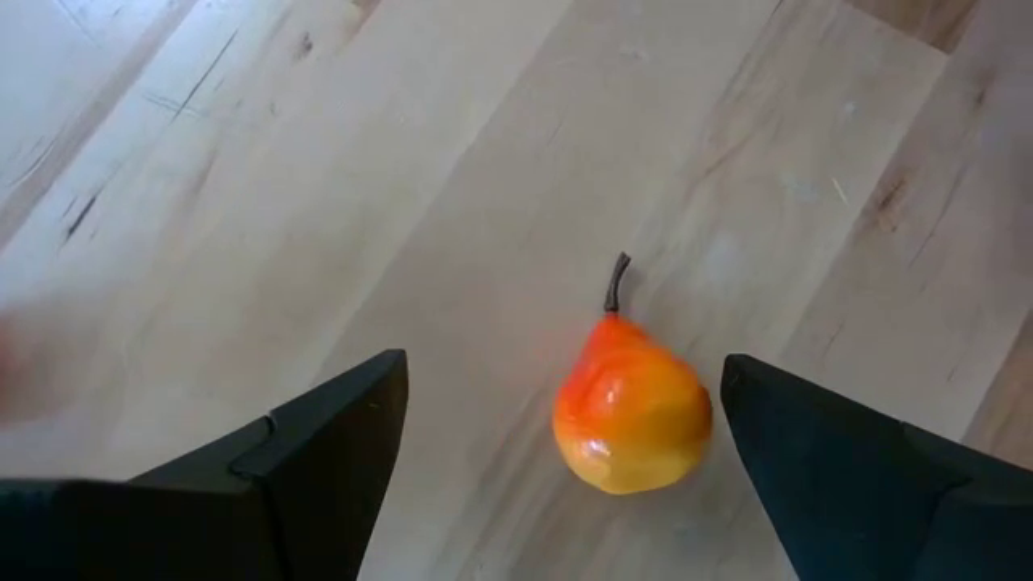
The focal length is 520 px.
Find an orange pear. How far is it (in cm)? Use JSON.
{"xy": [631, 409], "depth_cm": 9.5}
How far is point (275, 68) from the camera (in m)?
0.13
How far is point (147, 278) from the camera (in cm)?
12.8
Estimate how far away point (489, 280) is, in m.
0.12
